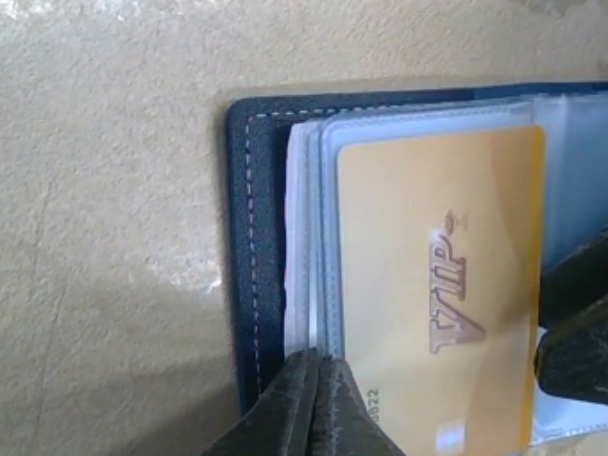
Checking: how far is point (337, 410) from my camera right now? (in inches) Return JSON. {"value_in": 4.2}
Given point (573, 88) and point (365, 124), return the one farther from the camera. Return JSON. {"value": "point (573, 88)"}
What depth does the camera see point (433, 319) at? (in inches) Return JSON. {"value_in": 6.1}
From this vantage point, how far off is point (439, 190)? (in inches) Return JSON. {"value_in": 5.9}
What's the spatial distance between point (337, 410) and point (439, 190)? (in inches) Return JSON. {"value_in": 2.4}
